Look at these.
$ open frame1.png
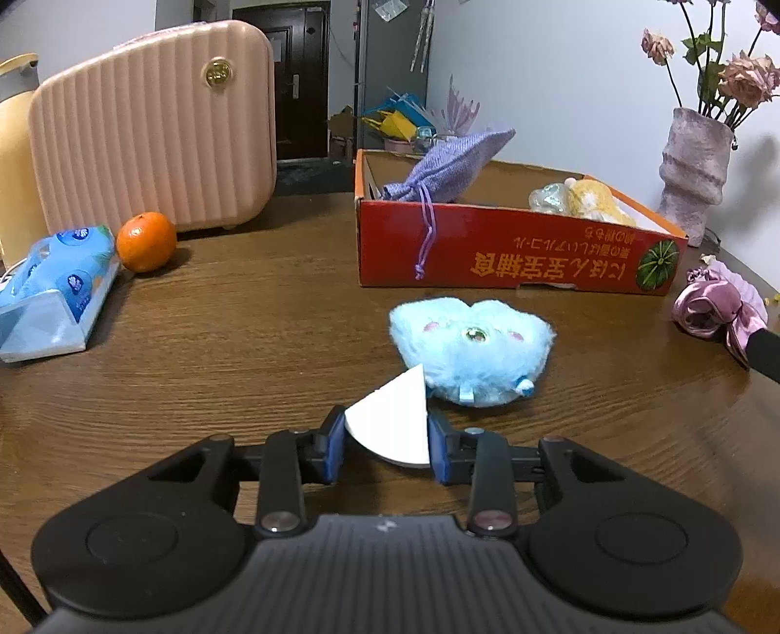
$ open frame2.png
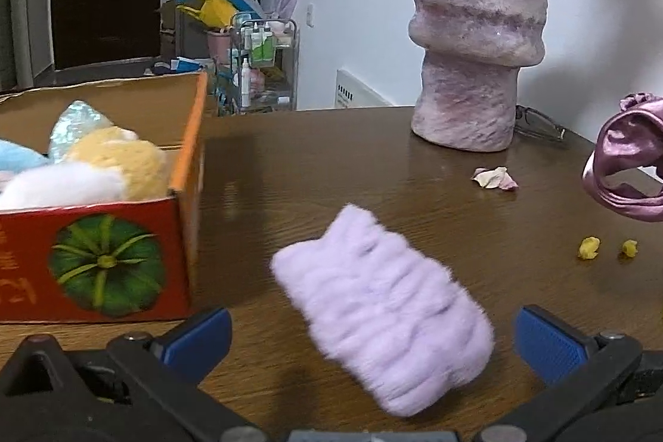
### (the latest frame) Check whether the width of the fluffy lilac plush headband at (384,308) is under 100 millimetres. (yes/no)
yes

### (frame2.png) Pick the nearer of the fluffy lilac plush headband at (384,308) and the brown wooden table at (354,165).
the fluffy lilac plush headband

